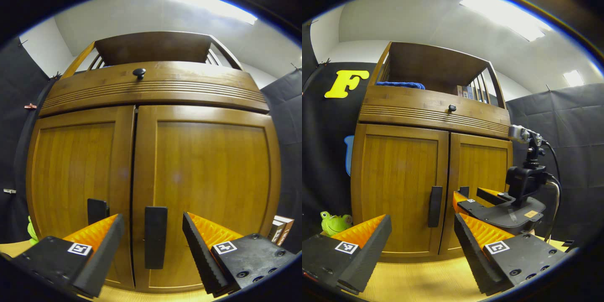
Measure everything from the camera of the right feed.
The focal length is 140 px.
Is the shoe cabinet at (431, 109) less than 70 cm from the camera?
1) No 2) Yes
2)
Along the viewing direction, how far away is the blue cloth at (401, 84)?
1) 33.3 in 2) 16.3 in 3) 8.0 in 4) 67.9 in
2)
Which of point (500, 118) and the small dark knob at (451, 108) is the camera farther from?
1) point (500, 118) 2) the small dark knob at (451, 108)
1)
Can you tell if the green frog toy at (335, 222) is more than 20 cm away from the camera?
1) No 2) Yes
2)
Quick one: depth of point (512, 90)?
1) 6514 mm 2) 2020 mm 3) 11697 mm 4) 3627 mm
2)
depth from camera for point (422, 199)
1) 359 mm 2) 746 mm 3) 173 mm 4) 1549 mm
1)
